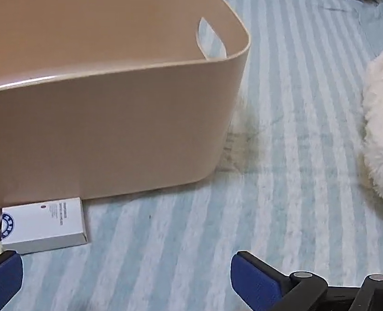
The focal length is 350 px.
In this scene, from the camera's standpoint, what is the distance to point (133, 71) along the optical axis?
169 millimetres

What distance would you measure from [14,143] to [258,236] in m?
0.177

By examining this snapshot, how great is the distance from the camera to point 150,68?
171 mm

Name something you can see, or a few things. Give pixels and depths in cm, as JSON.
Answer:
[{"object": "small white box", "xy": [45, 225], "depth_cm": 21.6}, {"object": "tan plastic bin", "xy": [50, 135], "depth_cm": 18.5}]

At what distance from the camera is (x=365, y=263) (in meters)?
0.236

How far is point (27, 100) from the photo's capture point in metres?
0.162

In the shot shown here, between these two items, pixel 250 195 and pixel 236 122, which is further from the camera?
pixel 236 122

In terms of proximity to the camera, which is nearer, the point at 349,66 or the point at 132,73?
the point at 132,73

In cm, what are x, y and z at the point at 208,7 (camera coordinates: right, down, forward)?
(1.8, -12.6, 28.0)

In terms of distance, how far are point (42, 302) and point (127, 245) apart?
7.0 cm

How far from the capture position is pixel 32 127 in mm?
176

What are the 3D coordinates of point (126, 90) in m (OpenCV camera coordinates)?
(-0.033, -0.034, 0.176)

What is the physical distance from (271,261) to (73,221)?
0.461 ft

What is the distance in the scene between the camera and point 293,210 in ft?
0.862

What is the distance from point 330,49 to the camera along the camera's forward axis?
454mm

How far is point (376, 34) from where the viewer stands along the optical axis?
0.527 m

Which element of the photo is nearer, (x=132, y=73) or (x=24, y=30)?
(x=132, y=73)

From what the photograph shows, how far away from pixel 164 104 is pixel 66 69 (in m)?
0.213
